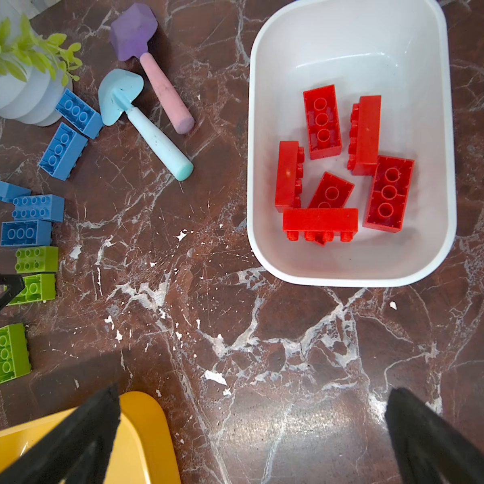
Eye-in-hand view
- If a wiper moved leftward across the whole photo, which would it pass later, the blue shovel or the green brick seen at <10, 343>?
- the green brick
- If I exchange the positions of the green brick seen at <10, 343> and the pink handle, which way does the green brick seen at <10, 343> travel in this photo, left or right?
- right
- In a sideways sweep starting at the far right edge of the camera view, does the gripper line up with the blue shovel after or before its current spot?
- after
- If pixel rows were numbered from the bottom of the photo upward, which of the green brick seen at <10, 343> or the blue shovel would sit on a higher-numbered row?
- the blue shovel
- Is the pixel column number of the white container seen at <365, 46> higher than that of the image's centre column?
- yes
